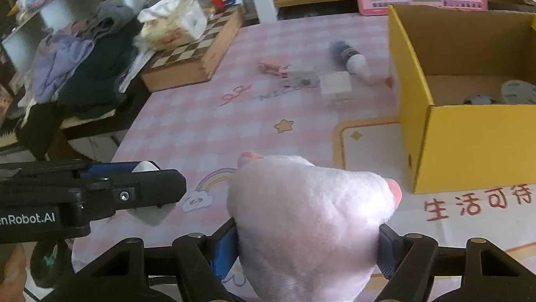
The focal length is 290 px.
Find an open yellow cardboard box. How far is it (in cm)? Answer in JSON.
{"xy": [506, 134], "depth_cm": 20.8}
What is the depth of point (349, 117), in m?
0.378
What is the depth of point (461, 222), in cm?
25.4
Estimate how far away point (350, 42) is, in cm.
51.5
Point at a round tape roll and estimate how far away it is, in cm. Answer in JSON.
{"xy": [523, 93], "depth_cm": 30.5}
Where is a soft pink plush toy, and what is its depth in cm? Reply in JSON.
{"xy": [314, 229], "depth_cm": 10.2}
